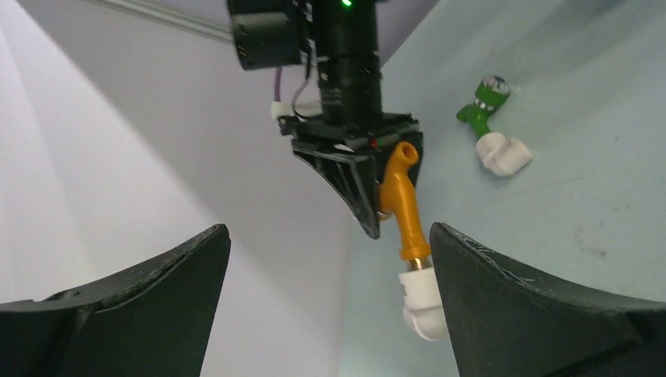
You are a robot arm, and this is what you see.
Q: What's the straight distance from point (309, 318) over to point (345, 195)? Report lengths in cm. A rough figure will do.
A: 59cm
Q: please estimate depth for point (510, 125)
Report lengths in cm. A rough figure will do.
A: 43cm
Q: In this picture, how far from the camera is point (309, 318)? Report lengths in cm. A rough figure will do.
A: 81cm
